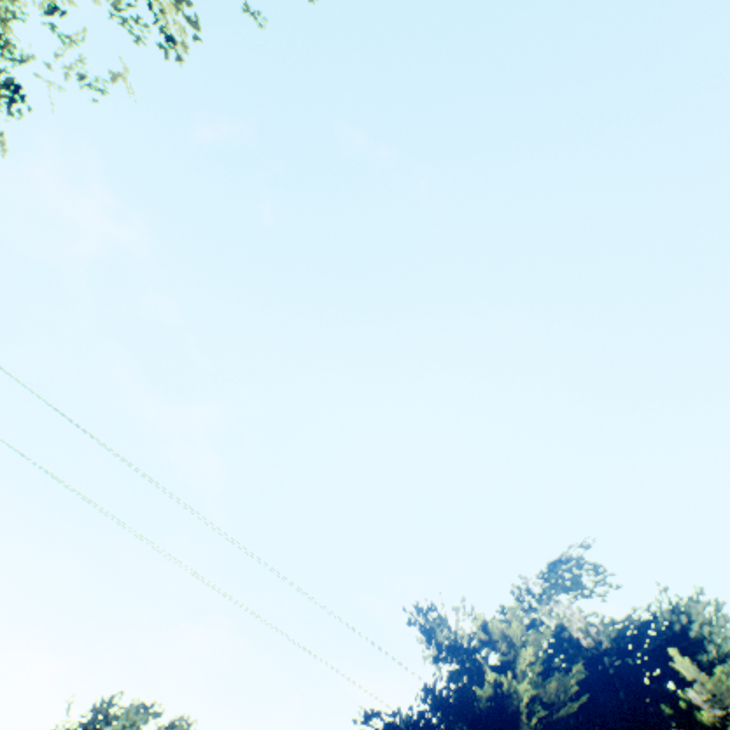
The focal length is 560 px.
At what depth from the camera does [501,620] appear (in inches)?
590

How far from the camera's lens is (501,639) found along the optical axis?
35.3 ft

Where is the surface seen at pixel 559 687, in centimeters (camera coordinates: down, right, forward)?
(608, 368, 958)

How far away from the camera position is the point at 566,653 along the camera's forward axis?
13.7 metres

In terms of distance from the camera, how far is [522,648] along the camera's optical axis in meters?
10.3

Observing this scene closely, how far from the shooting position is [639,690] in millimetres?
11736

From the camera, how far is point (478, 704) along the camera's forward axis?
9491mm

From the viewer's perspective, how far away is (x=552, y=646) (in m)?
14.3

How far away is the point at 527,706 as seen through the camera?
32.0 feet

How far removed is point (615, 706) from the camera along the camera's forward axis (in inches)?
443
